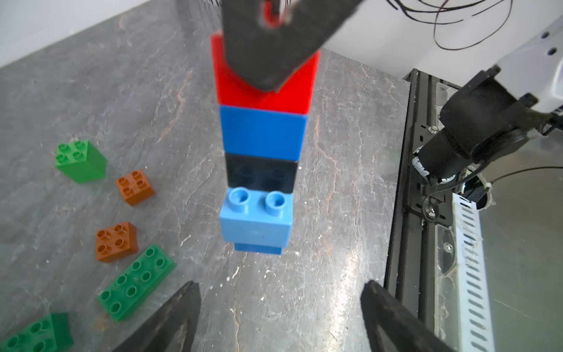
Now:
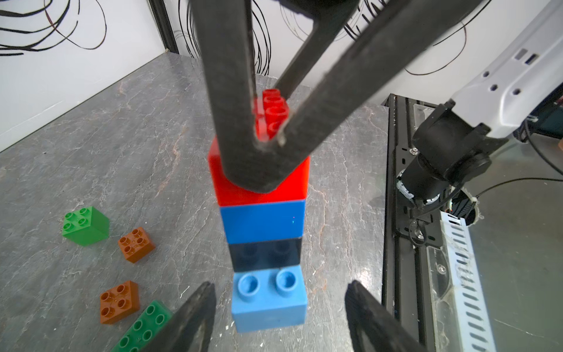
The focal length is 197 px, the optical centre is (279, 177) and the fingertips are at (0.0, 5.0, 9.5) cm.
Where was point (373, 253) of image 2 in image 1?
[381, 224]
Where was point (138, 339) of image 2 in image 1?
[136, 279]
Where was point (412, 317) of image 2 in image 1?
[414, 289]
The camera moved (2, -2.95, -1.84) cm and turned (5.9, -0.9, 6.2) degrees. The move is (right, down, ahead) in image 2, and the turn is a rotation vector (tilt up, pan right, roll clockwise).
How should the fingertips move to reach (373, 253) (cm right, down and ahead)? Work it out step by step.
Match in image 1: (381, 224)
Lens distortion: small
Without the rotation = (381, 224) rotated by (-5.9, 0.9, -6.2) degrees = (394, 234)
Shift in x = 394 - 373 = 21 px
Pixels from centre = 394 - 279 = 115 px
Depth = (focal length · move right - pixels from centre · move ahead) / shift = (197 · 2 - 115 · (-1.84)) / 21 = (394 - (-211.6)) / 21 = 605.6 / 21 = 28.8 cm
Right of the camera ≈ 13.8 cm
Down from the camera ≈ 10.3 cm
Offset = (right, down, depth) - fingertips = (13.8, 10.3, 28.8) - (0.0, 5.0, 9.5) = (13.8, 5.3, 19.3) cm
Between the fingers? no
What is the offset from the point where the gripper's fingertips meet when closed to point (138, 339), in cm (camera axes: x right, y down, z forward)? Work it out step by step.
Match in image 1: (136, 279)
Lens distortion: small, but non-square pixels can throw off triangulation
Estimated depth ≈ 21.2 cm
Right of the camera ≈ -15.2 cm
Down from the camera ≈ 16.3 cm
Offset = (right, down, depth) - fingertips = (-15.2, 16.3, 21.2) - (0.0, 5.0, 9.5) = (-15.2, 11.3, 11.7) cm
Between the fingers? no
